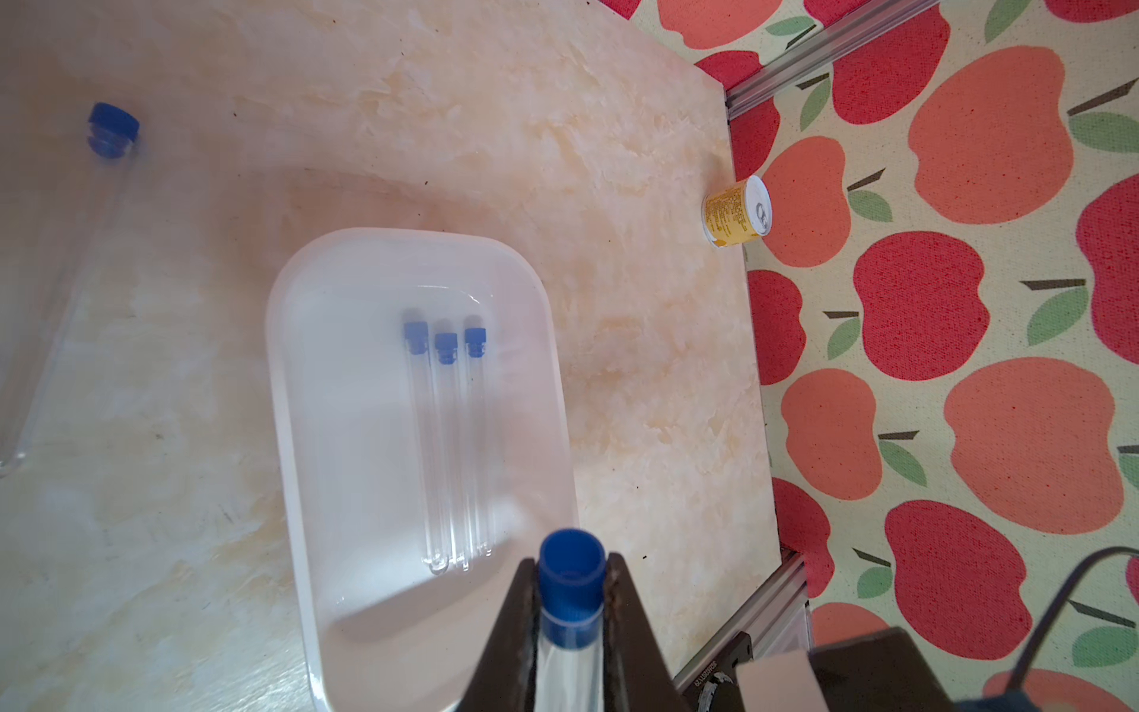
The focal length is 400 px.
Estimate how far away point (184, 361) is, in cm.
20.6
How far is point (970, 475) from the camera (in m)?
0.507
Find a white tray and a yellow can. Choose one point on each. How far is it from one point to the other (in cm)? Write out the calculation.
White tray: pixel (393, 624), depth ≈ 25.5 cm
Yellow can: pixel (737, 211), depth ≈ 52.0 cm
Gap across the image ≈ 47.4 cm
Depth gap = 52.0 - 25.5 = 26.5 cm
Distance = √(gap across the image² + depth gap²) = √(47.4² + 26.5²) = 54.3 cm
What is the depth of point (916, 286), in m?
0.537
